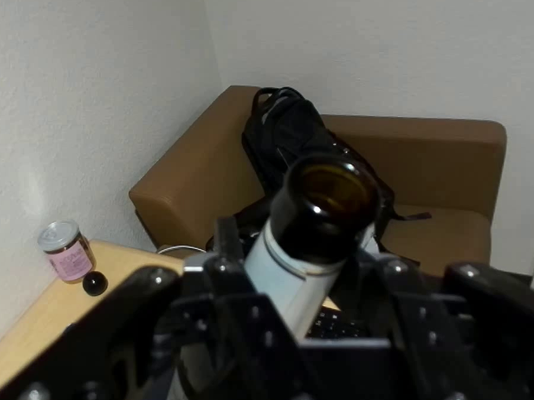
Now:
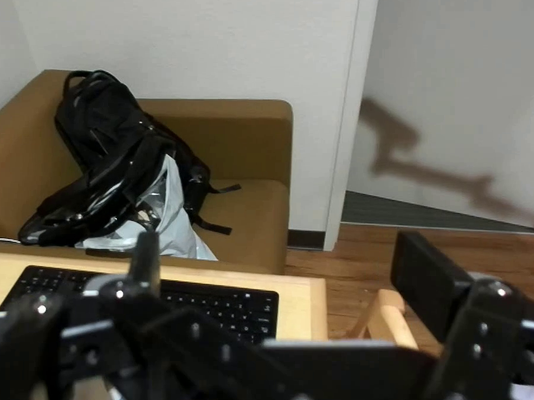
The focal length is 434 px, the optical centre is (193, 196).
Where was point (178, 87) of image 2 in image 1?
[366, 104]
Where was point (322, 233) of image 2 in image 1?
[529, 278]
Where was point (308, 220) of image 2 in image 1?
[513, 260]
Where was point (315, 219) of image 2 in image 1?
[522, 260]
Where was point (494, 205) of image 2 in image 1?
out of view
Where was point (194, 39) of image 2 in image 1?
[392, 54]
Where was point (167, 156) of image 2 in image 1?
hidden
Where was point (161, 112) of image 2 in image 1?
[345, 130]
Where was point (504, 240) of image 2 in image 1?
out of view
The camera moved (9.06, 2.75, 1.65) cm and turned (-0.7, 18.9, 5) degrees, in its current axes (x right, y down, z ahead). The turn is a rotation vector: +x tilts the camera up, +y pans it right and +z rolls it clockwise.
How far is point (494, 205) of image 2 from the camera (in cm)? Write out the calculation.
In image 1: out of view, so can't triangulate
Depth by eye ≈ 176.9 cm
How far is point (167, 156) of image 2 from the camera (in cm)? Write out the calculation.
In image 1: hidden, so can't triangulate
Depth by eye ≈ 100.8 cm
